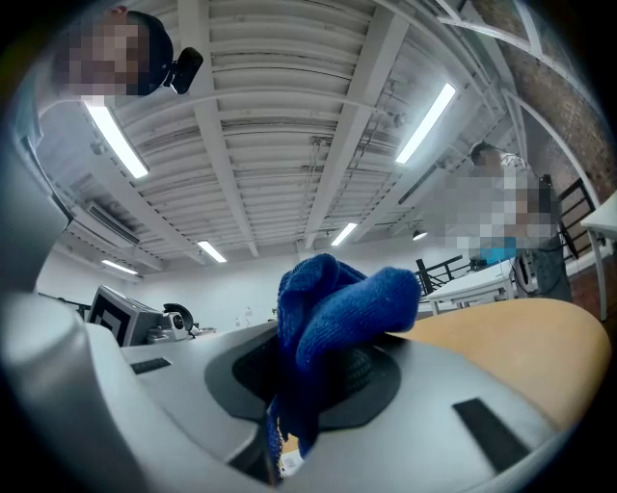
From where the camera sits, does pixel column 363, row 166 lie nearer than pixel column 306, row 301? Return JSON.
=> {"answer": false}
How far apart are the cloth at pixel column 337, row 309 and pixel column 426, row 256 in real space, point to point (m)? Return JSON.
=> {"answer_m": 5.4}
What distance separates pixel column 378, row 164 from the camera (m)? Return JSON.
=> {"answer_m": 2.3}
